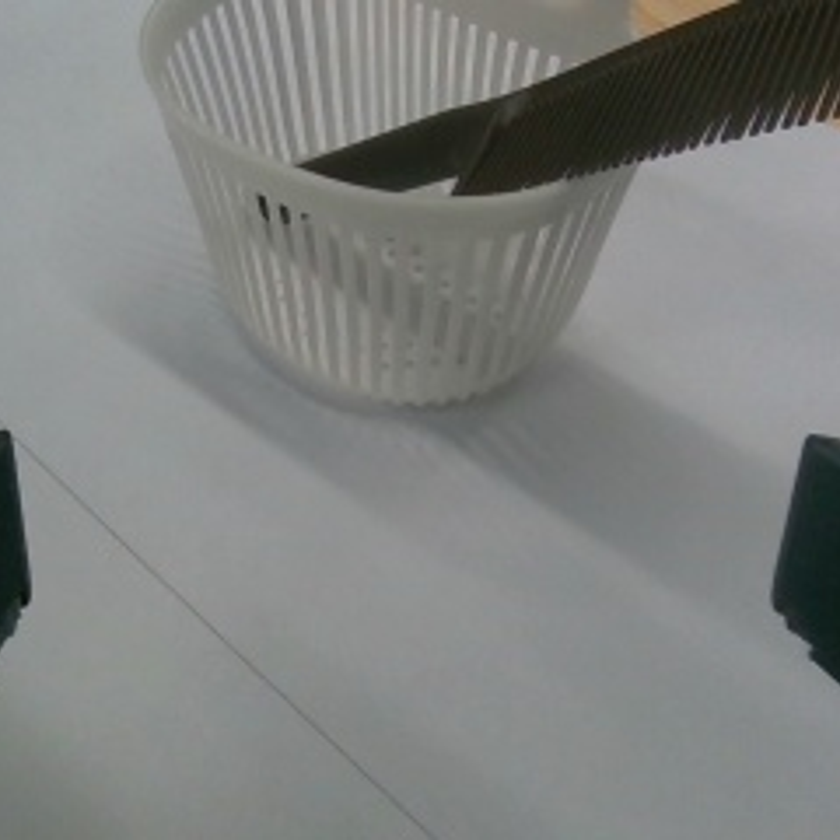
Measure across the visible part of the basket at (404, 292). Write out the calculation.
Real size ≈ 11.3 cm
Opposite edges: (194, 203), (617, 203)
Size in the image = 617 - 194 = 423 px
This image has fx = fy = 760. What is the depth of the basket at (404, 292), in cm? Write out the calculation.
Distance = focal length * real size / size in the image = 760 * 11.3 / 423 = 20.3 cm
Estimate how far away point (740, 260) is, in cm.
26.9
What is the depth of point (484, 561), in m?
0.220
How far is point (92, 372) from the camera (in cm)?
26.6
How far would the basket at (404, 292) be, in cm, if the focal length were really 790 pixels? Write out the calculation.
Distance = focal length * real size / size in the image = 790 * 11.3 / 423 = 21.1 cm
